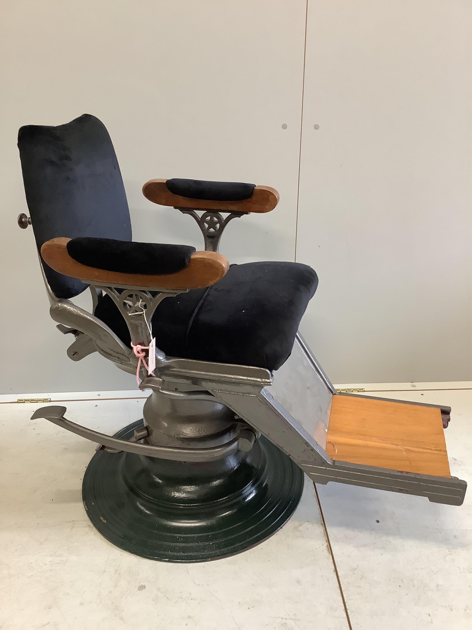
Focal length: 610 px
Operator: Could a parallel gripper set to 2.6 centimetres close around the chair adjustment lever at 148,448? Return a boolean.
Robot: False
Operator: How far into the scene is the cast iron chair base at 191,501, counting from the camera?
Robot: Around 175.7 centimetres.
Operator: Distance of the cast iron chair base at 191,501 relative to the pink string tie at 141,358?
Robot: Around 52.3 centimetres.
